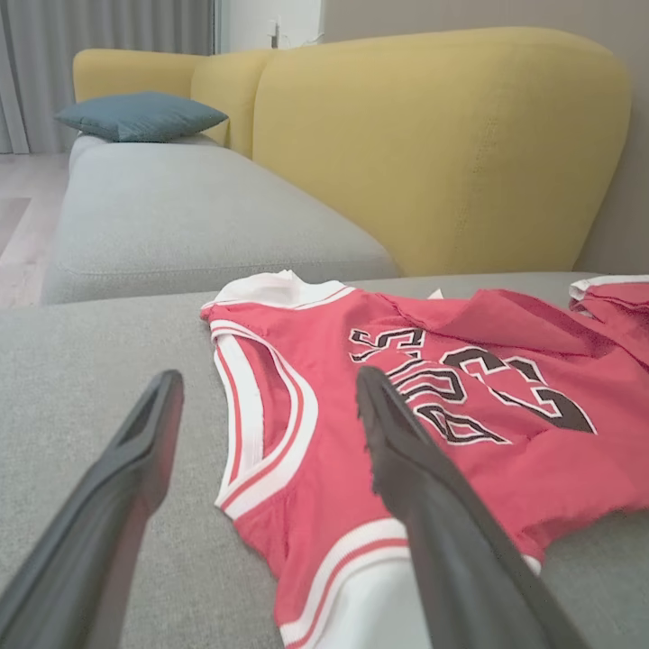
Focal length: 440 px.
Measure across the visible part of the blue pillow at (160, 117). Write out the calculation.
Physical size: about 66.6 cm
Opposite edges: (54, 117), (228, 117)
Size in pixels = 228 - 54 = 174 px
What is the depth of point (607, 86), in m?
0.622
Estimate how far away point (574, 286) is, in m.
0.430
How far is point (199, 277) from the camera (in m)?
0.624
